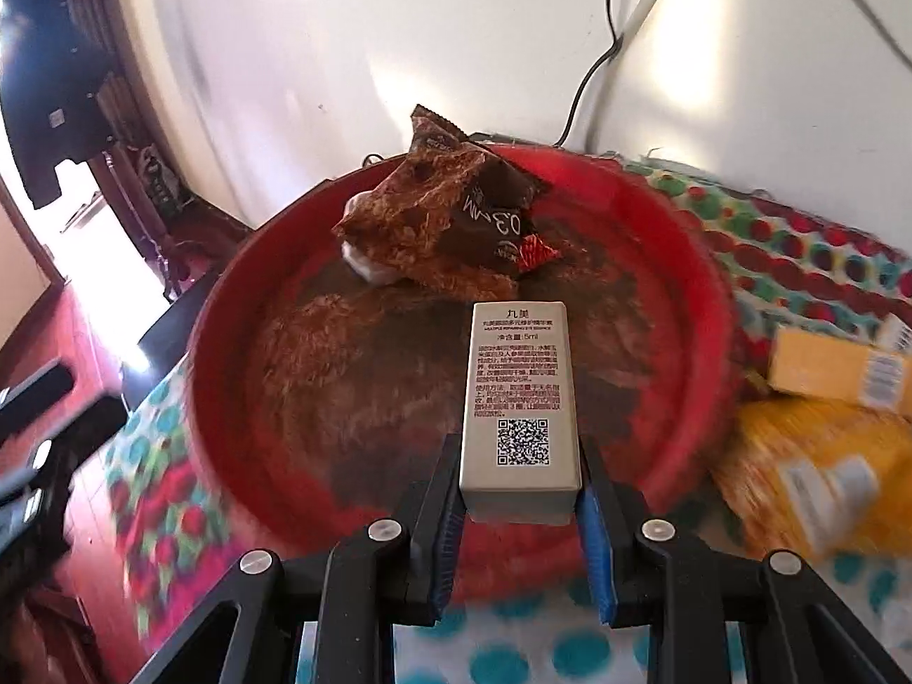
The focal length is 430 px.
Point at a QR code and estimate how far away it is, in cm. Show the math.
Pixel: (523, 442)
Edges: (497, 442), (549, 442)
Size in the image = 549 - 497 = 52 px
Real size ≈ 1.2 cm
Distance from the camera = focal length × real size / size in the image = 430 × 1.2 / 52 = 9.9 cm
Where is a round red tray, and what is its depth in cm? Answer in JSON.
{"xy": [689, 352], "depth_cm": 23.3}
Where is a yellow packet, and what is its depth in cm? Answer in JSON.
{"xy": [837, 472], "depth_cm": 12.3}
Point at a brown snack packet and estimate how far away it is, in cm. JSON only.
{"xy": [442, 213], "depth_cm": 22.2}
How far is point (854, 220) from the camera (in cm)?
26.0
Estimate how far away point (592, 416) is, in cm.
21.4
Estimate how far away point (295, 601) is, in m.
0.061
